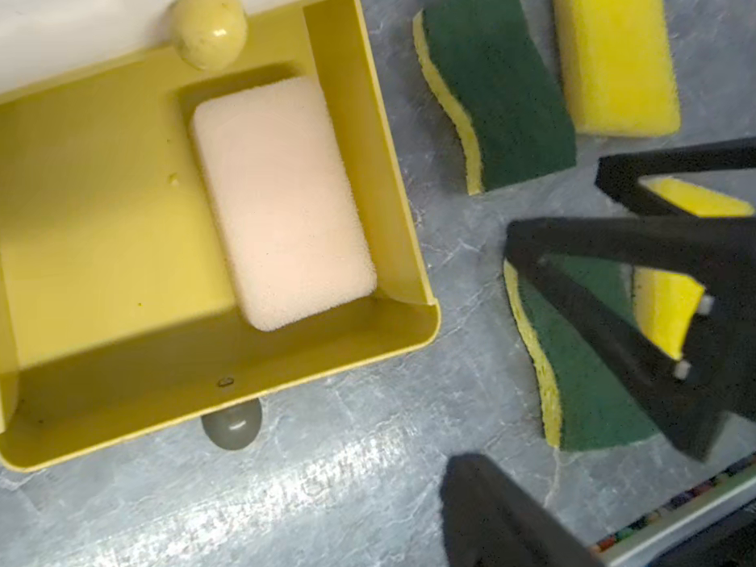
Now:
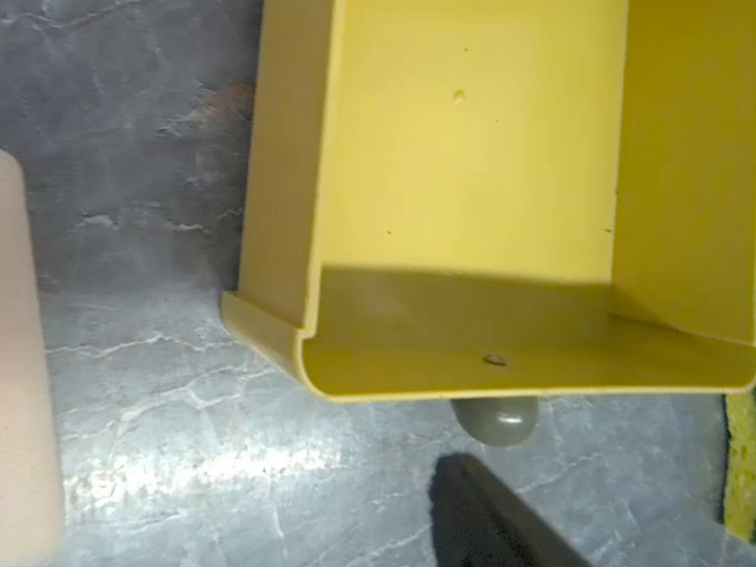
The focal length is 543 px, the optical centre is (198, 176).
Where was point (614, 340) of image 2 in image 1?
[368, 322]
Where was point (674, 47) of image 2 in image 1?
[336, 78]
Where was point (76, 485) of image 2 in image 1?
out of view
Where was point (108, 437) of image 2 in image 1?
out of view
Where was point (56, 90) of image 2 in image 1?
out of view
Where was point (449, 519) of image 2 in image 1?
on the gripper
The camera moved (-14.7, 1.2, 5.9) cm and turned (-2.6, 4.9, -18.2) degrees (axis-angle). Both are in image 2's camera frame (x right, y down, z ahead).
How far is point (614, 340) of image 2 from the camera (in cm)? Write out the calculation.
Same point in image 1: (368, 322)
Lens distortion: small, but non-square pixels can throw off triangulation
Estimated depth ≈ 24.5 cm
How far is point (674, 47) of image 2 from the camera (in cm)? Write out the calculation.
Same point in image 1: (336, 78)
Lens distortion: small, but non-square pixels can throw off triangulation
Estimated depth ≈ 24.0 cm
